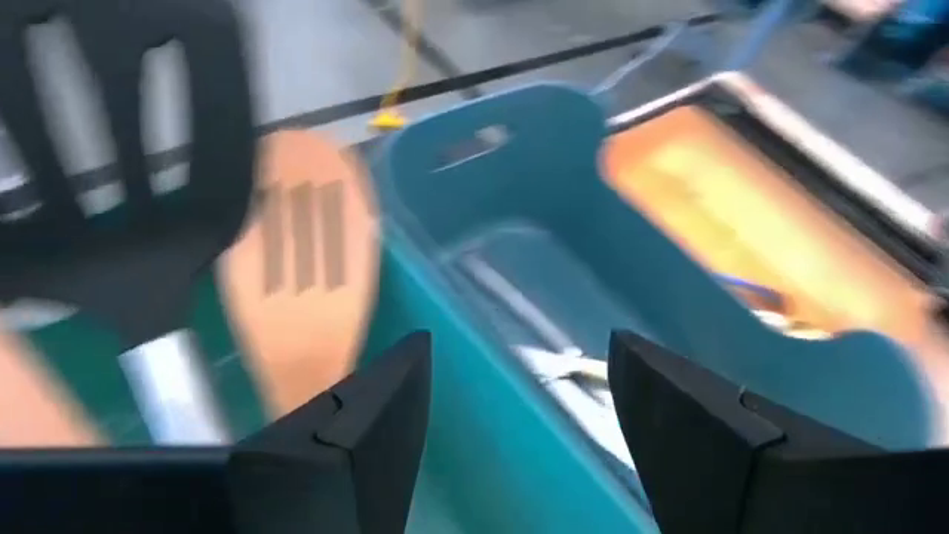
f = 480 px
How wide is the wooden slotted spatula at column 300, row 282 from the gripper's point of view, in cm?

5.9 cm

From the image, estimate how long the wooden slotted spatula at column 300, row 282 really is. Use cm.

10.0 cm

